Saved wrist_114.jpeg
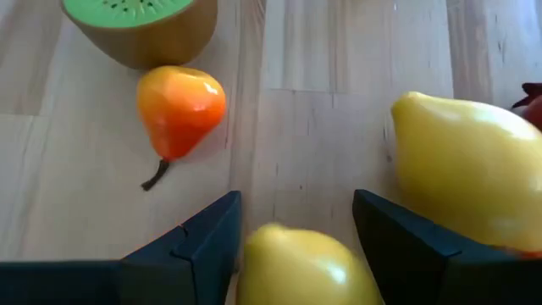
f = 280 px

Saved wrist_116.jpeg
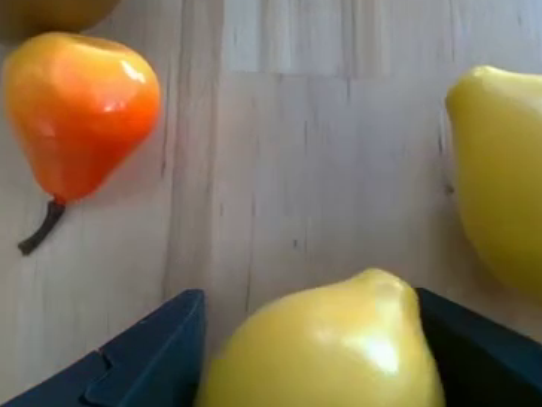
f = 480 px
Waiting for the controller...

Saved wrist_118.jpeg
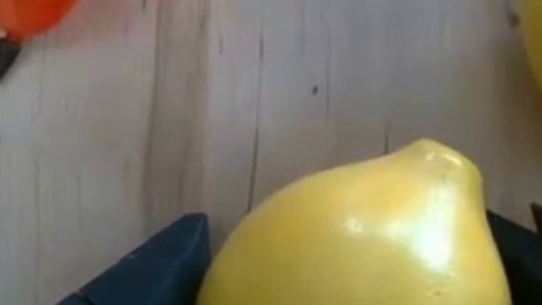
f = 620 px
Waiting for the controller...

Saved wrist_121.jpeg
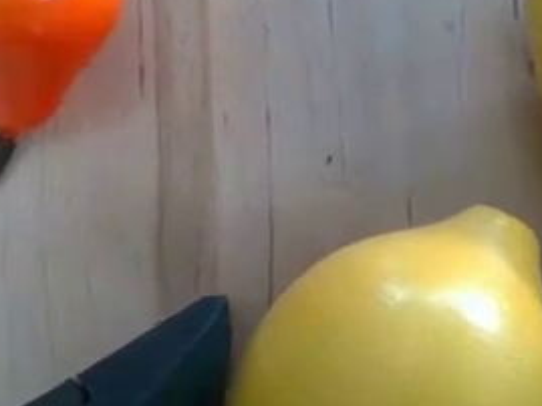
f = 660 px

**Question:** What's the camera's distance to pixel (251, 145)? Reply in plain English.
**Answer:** Approximately 10.6cm.

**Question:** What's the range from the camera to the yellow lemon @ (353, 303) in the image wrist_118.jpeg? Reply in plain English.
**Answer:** About 6.8cm.

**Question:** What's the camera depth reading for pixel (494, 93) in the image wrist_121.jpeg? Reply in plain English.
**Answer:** I'd estimate 10.3cm.

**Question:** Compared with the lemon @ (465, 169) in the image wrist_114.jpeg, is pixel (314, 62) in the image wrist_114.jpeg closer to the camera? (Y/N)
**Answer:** N

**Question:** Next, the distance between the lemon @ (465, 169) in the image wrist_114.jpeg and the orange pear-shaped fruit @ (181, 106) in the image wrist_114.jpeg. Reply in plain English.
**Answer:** Approximately 9.1cm.

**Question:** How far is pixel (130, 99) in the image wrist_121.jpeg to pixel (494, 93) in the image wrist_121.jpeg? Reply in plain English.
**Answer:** About 5.9cm.

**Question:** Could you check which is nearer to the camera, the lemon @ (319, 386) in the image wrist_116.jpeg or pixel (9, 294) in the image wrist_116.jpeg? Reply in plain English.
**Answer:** That's the lemon @ (319, 386) in the image wrist_116.jpeg.

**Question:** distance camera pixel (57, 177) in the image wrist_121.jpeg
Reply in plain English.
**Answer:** Looks like 10.8cm.

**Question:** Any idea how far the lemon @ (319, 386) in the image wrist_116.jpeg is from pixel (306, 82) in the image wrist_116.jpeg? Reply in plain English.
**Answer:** ~7.6cm

